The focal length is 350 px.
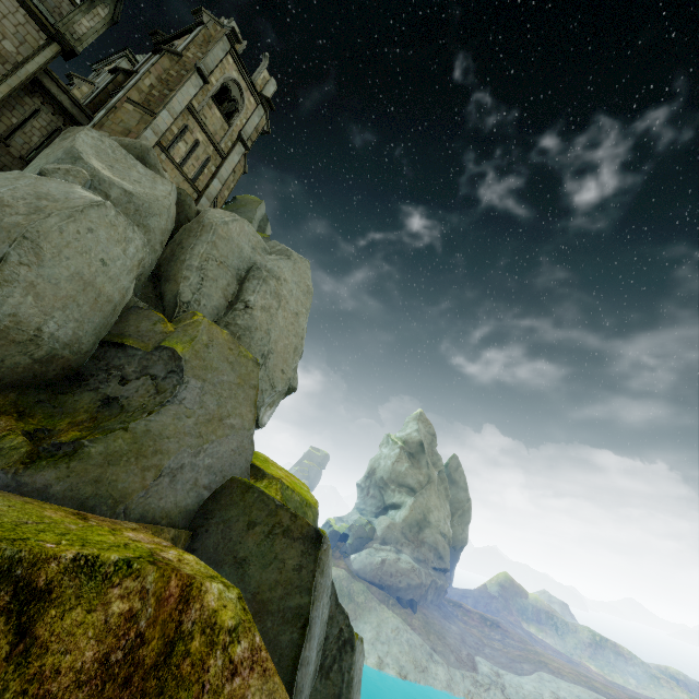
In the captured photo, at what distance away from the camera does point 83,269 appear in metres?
9.72

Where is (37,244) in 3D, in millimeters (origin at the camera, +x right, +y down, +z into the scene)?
(-7695, -2601, 8625)

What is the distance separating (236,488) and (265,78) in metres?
30.4

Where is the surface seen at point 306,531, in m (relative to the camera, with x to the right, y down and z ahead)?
(-1.20, 5.06, 9.73)

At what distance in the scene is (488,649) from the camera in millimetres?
40156

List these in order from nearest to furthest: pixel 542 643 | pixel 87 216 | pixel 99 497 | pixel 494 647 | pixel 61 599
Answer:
pixel 61 599 → pixel 99 497 → pixel 87 216 → pixel 494 647 → pixel 542 643

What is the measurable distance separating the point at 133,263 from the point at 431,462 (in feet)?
196

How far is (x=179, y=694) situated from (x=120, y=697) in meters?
0.69

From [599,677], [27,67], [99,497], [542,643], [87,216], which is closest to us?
[99,497]

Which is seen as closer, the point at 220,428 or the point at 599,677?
the point at 220,428

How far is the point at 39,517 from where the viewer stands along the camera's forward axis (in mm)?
6020

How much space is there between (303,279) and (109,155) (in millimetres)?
10688

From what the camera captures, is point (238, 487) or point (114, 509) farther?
point (238, 487)

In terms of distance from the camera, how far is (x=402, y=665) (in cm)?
3362

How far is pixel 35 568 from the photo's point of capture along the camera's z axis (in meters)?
4.35

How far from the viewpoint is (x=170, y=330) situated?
11.9 meters

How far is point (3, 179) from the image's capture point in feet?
32.6

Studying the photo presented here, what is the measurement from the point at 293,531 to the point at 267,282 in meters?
12.2

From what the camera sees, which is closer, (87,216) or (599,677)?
(87,216)

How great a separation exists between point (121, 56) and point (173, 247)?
96.3 ft

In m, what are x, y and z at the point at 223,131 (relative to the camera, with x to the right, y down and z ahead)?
(-8.22, -14.19, 22.77)

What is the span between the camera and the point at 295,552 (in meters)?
9.23

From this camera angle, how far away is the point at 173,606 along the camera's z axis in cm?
513
